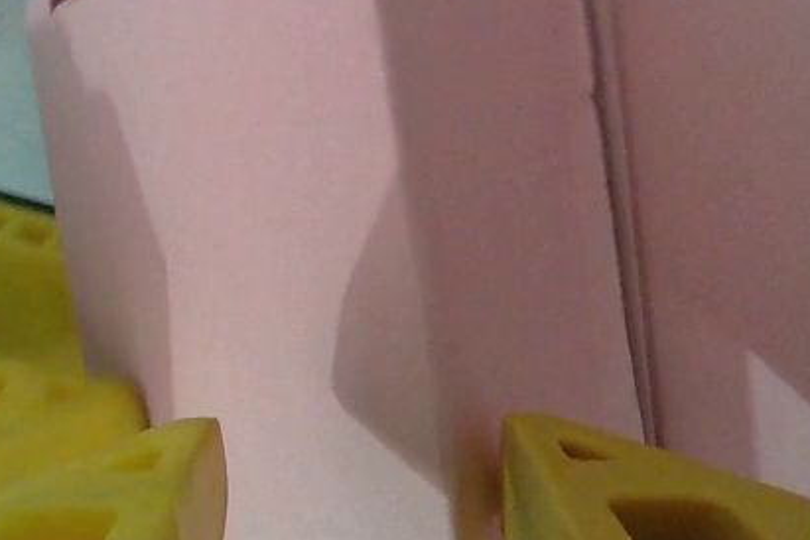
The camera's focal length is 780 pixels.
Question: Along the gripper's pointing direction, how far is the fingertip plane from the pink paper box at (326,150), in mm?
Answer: 21 millimeters

